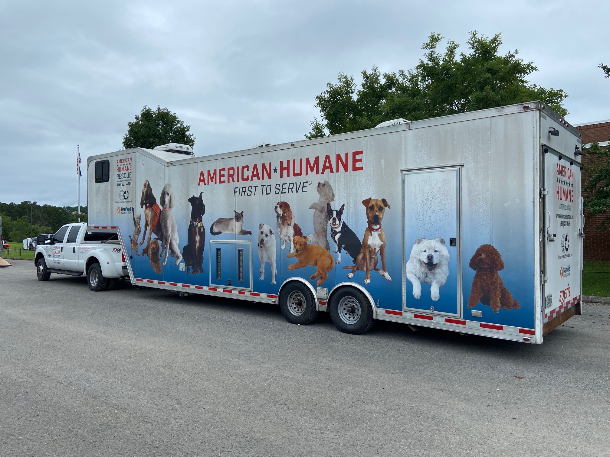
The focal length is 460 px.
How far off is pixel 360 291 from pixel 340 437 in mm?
3583

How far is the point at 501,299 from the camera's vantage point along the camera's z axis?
19.4ft

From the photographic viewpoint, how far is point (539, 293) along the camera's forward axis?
5.71 meters

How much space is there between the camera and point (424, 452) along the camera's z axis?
3590 mm

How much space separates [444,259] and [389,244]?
0.90 m

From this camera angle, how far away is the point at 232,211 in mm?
9320

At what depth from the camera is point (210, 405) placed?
4.55 meters

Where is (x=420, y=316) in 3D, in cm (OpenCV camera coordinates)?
(168, 129, 664)

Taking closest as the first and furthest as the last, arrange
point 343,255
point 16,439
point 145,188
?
point 16,439, point 343,255, point 145,188

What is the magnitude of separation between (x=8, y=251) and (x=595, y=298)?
140ft

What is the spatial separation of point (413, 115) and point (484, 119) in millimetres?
10224

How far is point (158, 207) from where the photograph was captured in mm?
10844

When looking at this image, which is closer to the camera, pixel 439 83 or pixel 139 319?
pixel 139 319

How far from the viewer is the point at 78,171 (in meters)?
29.0

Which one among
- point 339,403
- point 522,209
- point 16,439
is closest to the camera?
point 16,439

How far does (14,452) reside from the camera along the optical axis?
3.61m

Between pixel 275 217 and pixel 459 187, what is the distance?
139 inches

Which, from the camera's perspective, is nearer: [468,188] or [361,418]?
[361,418]

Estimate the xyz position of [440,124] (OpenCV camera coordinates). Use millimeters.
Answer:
(1935, -1489, 6535)

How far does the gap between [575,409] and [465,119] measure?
378 centimetres

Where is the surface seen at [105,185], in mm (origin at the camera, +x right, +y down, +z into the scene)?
(-5428, -1166, 12430)

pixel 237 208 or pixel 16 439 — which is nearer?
pixel 16 439

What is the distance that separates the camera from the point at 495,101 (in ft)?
45.3
